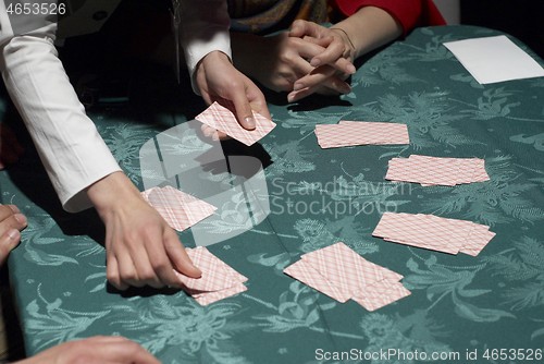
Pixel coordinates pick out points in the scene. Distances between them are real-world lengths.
The direct distance between the spot at column 461, row 257 and the spot at column 494, row 235 works out to two inches.
In the real scene, the spot at column 26, row 88 and the card held in hand at column 233, row 125 are separated by nine inches, point to point.
The camera is separated from the card held in hand at column 233, row 125 by forty-nine inches.
